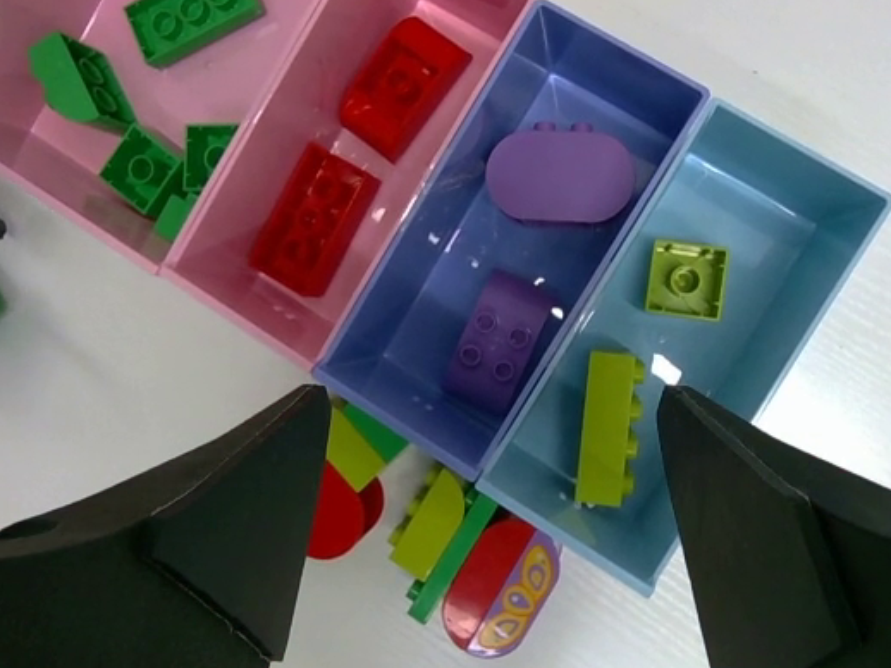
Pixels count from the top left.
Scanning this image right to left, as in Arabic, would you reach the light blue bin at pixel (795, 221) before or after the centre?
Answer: before
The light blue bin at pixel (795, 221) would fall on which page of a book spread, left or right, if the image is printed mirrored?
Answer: left
